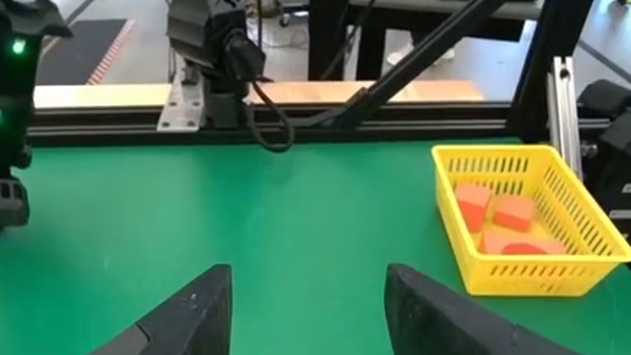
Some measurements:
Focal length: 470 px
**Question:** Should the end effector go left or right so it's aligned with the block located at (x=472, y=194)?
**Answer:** right

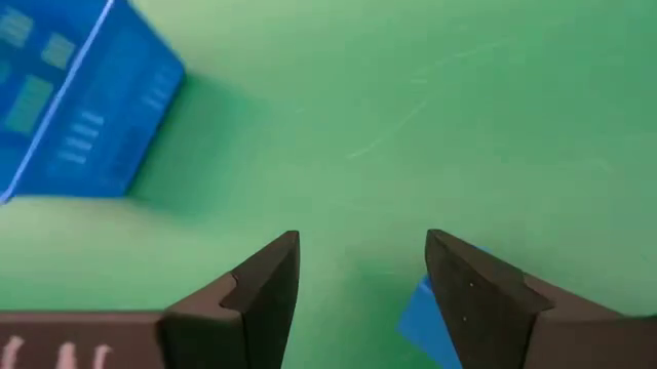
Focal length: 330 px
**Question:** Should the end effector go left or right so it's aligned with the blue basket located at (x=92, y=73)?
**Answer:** left

